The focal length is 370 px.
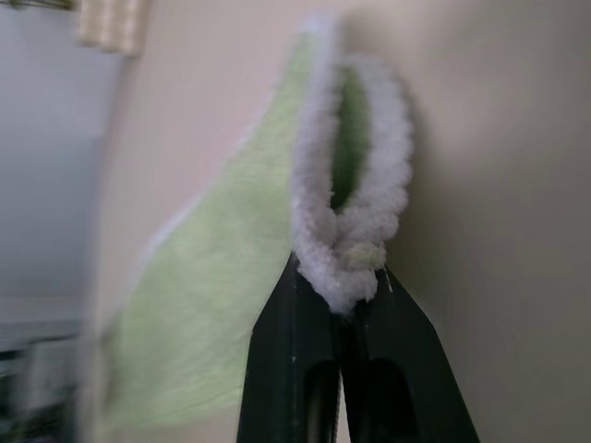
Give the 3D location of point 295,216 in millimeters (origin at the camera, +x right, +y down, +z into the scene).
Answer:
(1, -1, 73)

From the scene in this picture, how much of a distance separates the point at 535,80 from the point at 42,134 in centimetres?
99.3

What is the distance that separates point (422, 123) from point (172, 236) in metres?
0.177

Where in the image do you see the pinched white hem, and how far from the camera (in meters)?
(346, 263), 0.067 meters

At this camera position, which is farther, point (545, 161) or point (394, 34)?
point (394, 34)

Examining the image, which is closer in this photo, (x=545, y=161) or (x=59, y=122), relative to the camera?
(x=545, y=161)

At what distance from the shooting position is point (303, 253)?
6.8 centimetres

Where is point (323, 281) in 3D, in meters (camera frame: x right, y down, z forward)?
(0.006, 0.011, 0.064)

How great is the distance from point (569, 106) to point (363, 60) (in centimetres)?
4.9

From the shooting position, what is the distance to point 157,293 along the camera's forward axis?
0.245 meters

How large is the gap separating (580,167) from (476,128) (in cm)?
2.1

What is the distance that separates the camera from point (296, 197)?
0.245ft

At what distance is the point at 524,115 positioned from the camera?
0.074 m

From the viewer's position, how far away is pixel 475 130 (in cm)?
8.0

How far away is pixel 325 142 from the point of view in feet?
0.281

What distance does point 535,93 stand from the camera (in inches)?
2.87

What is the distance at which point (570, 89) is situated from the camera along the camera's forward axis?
0.069m
